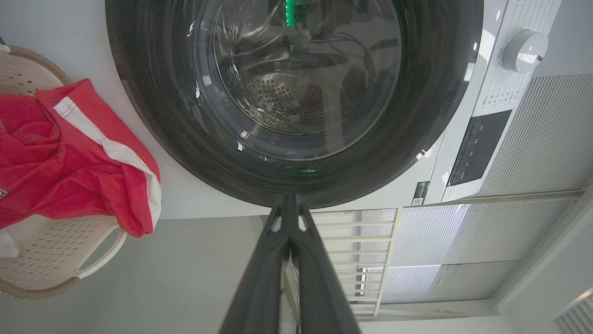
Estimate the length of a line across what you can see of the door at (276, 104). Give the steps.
True size ≈ 48.7 cm
Opposite edges: (133, 104), (459, 104)
Apparent size = 459 - 133 = 326 px
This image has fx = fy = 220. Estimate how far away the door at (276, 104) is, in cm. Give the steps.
Depth = focal length × true size / apparent size = 220 × 48.7 / 326 = 32.9 cm
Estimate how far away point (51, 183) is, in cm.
30.2
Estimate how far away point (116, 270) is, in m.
0.523
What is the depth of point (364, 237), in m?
1.981
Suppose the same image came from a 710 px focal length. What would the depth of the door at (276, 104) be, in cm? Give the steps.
Depth = focal length × true size / apparent size = 710 × 48.7 / 326 = 106.1 cm
